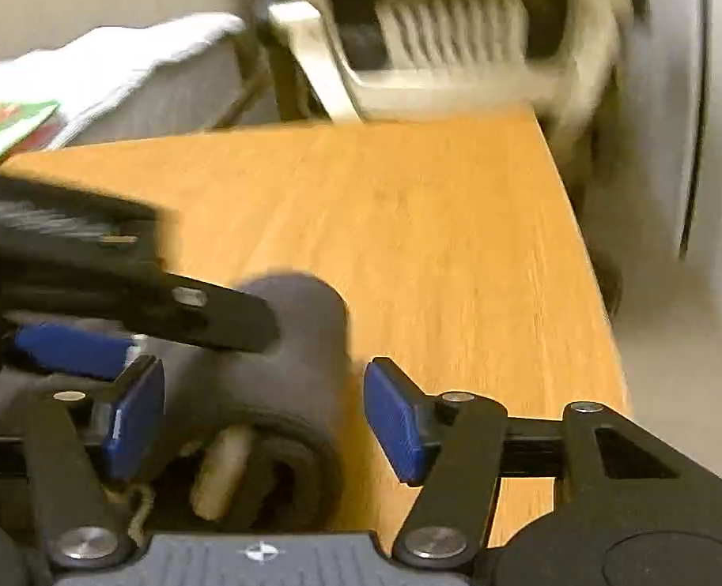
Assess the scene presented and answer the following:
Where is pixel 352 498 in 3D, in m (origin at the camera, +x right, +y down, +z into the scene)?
(-0.001, 0.066, 0.181)

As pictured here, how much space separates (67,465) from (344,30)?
2.616ft

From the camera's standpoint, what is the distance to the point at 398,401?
106 millimetres

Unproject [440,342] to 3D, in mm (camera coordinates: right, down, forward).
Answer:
(33, 20, 240)

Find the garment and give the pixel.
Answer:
(277,373)

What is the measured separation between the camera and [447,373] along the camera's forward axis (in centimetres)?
22.5

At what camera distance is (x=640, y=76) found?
117.0cm

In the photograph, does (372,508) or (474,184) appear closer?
(372,508)

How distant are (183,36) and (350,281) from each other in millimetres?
876

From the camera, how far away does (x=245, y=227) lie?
13.34 inches

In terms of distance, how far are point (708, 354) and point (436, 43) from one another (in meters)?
0.67

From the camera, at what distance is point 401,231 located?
0.32m

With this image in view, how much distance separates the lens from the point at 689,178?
38.75 inches

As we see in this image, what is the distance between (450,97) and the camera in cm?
73.3

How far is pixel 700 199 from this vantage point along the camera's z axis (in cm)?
97.6

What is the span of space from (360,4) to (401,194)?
52.0 centimetres

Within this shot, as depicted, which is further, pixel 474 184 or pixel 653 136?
pixel 653 136

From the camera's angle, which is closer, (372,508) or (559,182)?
(372,508)
